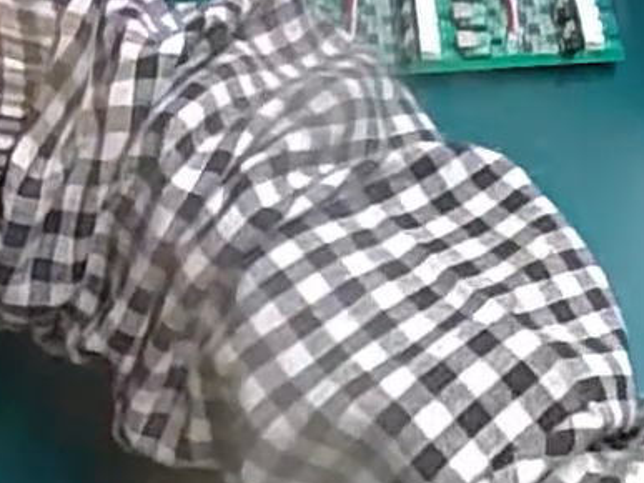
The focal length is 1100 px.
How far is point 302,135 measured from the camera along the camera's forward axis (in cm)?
28.0

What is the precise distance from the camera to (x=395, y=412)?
0.24 m

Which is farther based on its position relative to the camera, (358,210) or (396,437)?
(358,210)

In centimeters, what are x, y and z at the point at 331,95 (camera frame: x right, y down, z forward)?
(0.3, -3.9, 29.0)

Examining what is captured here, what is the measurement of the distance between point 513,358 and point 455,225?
0.158 feet

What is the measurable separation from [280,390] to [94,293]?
74 mm

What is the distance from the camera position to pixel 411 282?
26.2 cm

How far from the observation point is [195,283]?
0.27 m

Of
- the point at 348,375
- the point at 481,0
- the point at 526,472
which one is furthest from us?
the point at 481,0

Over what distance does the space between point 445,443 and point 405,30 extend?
225 mm

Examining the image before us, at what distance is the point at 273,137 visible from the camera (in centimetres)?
27.8

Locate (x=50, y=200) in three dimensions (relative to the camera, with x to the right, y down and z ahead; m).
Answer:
(-0.065, -0.011, 0.276)

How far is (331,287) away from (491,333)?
0.04m

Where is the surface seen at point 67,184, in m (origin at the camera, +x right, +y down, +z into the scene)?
(-0.061, -0.015, 0.276)

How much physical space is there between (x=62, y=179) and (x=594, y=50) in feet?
0.72

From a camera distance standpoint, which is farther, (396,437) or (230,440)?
(230,440)

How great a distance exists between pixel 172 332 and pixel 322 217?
1.77 inches

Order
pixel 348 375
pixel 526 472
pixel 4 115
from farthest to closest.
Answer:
pixel 4 115 > pixel 348 375 > pixel 526 472

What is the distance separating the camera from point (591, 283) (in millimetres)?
265

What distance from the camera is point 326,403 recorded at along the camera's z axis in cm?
24.5

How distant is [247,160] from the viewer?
0.894ft

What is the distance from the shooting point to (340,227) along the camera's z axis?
272 mm

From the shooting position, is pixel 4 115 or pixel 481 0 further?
pixel 481 0
